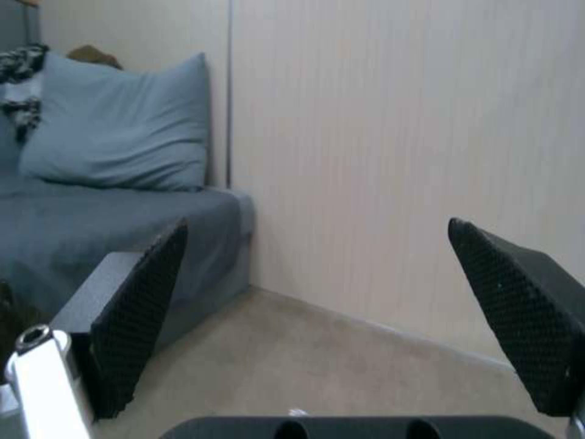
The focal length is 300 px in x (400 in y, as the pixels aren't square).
what is distance between the spot at <362, 142> and the spot at <436, 341>
A. 36.6 cm
B. 51.6 cm
B.
Compared with the spot at <436, 341>, is the spot at <495, 85> farther from the camera?
A. Yes
B. No
B.
whether the spot at <209, 102> is farther from the viewer than the spot at <367, 329>
A. No
B. Yes
B.
Distance of the spot at <264, 72> relative to the spot at <209, 102>?
A. 50.1 cm
B. 35.7 cm
C. 25.5 cm
C.
Depth reading at the spot at <365, 293>?
A. 46.3 cm
B. 99.8 cm
B.
Tell me if the spot at <362, 142> is nearer to the camera than 53 cm.
A. Yes
B. No
B.
Tell me the distance from the viewpoint to the spot at <264, 72>.
A. 32.6 cm
B. 103.3 cm
C. 58.0 cm
D. 18.3 cm
B.
Between the spot at <365, 293> and the spot at <495, 85>, what's the distance?
A. 13.3 cm
B. 6.4 cm
C. 27.7 cm
D. 57.4 cm
D.
